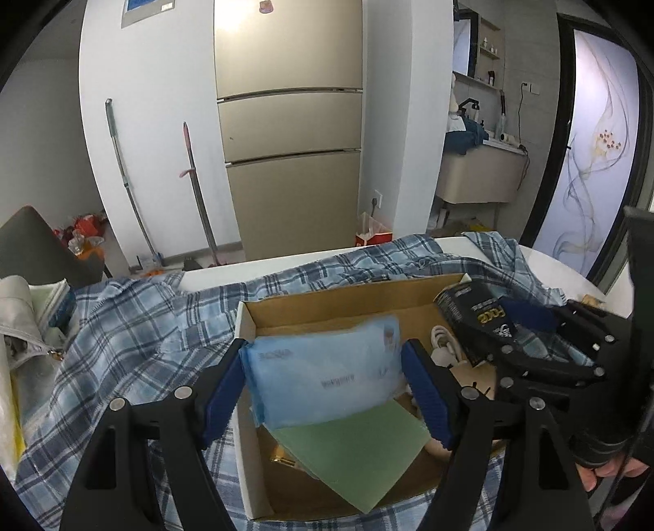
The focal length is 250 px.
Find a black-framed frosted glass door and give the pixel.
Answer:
(592, 163)

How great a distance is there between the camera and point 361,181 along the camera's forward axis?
5.092 feet

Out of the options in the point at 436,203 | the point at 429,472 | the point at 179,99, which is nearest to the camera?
the point at 429,472

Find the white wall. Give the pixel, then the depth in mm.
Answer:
(155,122), 922 mm

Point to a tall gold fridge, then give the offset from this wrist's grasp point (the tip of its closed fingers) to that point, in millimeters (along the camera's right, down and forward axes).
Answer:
[289,135], offset (-136, -540, 667)

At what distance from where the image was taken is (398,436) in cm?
12.8

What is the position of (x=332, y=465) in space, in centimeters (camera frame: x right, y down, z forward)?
(0.3, 10.7, 11.3)

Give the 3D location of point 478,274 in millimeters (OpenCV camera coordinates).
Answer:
(199, -2, 287)

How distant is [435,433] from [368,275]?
0.23 metres

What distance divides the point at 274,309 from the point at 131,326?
173 millimetres

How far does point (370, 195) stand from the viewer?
4.841ft

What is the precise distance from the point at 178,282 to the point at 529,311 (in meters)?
0.39

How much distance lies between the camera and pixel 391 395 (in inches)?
4.36

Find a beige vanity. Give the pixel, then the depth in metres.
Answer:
(482, 175), 1.184 metres

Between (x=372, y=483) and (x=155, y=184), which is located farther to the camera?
(x=155, y=184)

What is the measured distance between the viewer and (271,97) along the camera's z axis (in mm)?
684

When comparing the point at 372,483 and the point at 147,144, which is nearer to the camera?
the point at 372,483

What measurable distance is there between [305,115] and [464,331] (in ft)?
2.88

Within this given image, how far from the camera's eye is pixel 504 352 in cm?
11.0

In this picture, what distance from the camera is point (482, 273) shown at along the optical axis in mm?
283

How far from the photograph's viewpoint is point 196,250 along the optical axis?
59.82 inches
